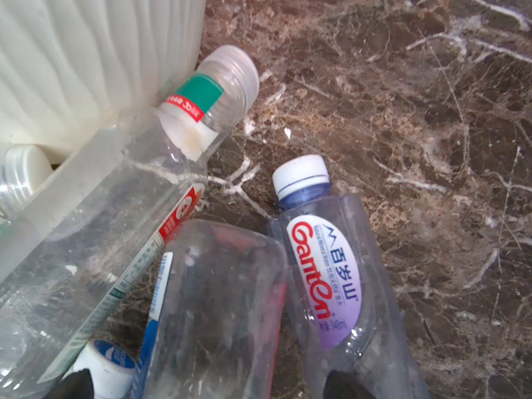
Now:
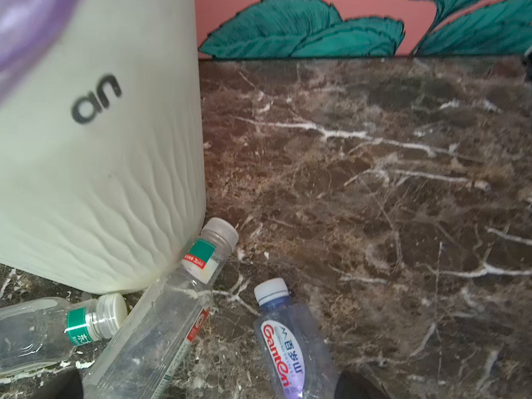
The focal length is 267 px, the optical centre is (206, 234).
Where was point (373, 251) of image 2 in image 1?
[433, 146]
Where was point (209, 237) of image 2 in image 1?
[214, 74]
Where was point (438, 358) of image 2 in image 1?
[496, 293]
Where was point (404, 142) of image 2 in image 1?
[492, 3]
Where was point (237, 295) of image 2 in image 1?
[239, 187]
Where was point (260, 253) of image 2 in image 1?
[278, 129]
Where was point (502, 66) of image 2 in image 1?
out of view
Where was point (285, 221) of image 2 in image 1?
[319, 87]
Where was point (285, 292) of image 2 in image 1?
[325, 177]
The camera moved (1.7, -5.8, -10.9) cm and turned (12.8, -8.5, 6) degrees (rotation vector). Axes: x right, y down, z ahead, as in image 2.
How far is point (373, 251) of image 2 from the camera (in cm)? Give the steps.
Same point in image 1: (433, 146)
Lens distortion: small
With the camera's turn undone = (433, 146) rotated by (-12.8, 8.5, -6) degrees = (485, 174)
Parallax in x = 485 − 373 = 112 px
Pixels from centre = 485 − 206 = 279 px
Depth = (focal length × move right − pixels from centre × move ahead) ÷ parallax = (267 × 1.7 − 279 × (-10.9)) ÷ 112 = (453.9 − (-3041.1)) ÷ 112 = 3495 ÷ 112 = 31.2 cm
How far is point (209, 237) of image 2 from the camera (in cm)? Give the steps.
Same point in image 1: (214, 74)
Lens distortion: small, but non-square pixels can throw off triangulation
Estimated depth ≈ 28.4 cm
